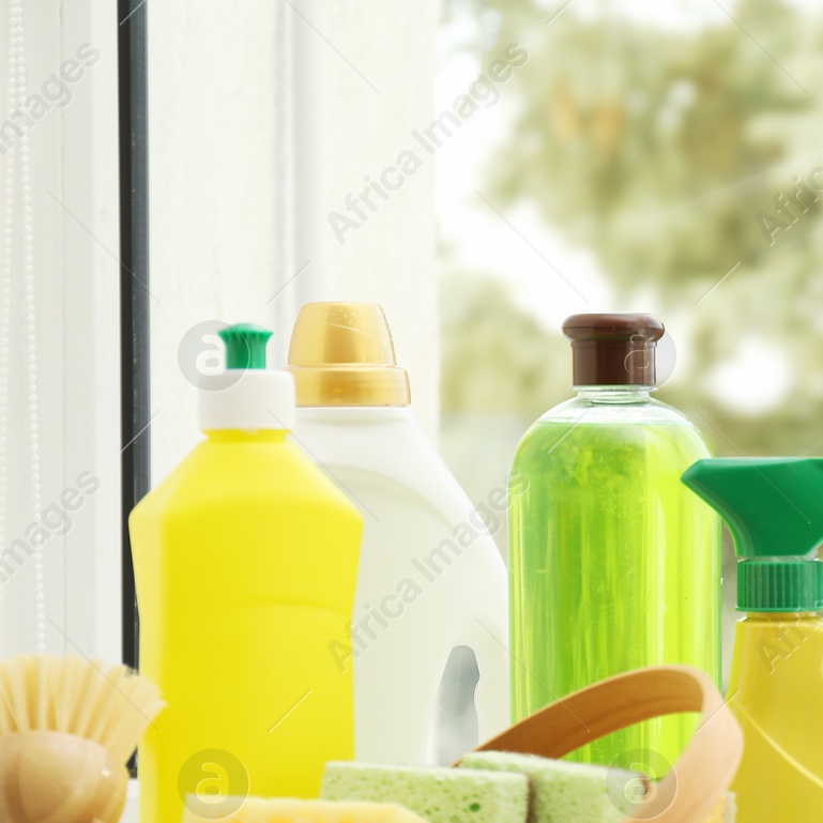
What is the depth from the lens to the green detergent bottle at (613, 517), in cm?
175.0
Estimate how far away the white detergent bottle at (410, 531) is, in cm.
176.2
